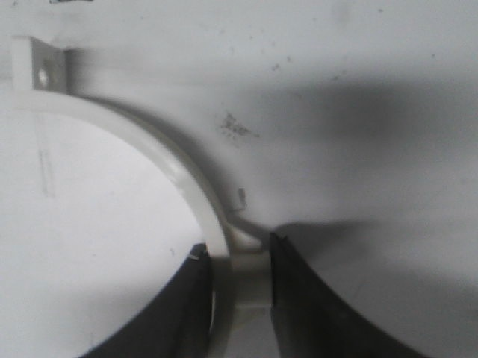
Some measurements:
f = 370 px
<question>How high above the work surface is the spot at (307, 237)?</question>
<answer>about 0.0 inches</answer>
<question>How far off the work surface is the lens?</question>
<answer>about 5.0 inches</answer>
